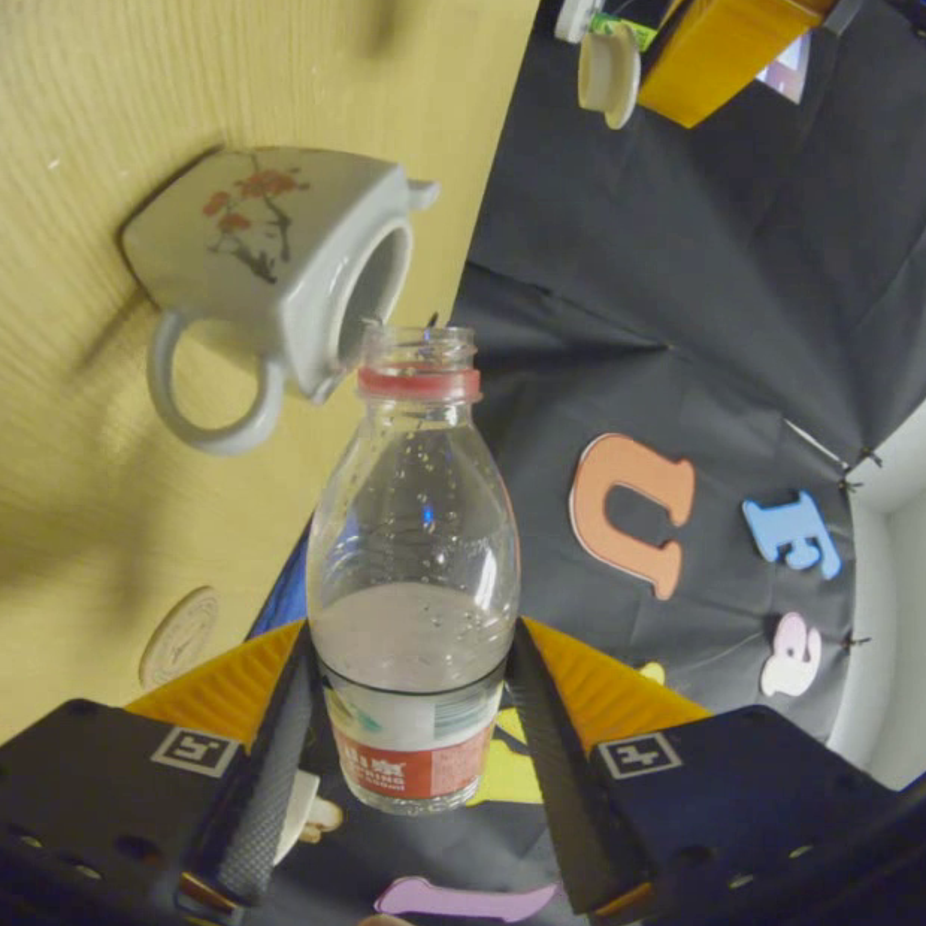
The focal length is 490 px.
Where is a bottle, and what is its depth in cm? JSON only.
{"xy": [414, 526], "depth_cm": 11.9}
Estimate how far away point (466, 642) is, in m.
0.121
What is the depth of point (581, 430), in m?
0.821
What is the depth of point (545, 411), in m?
0.829
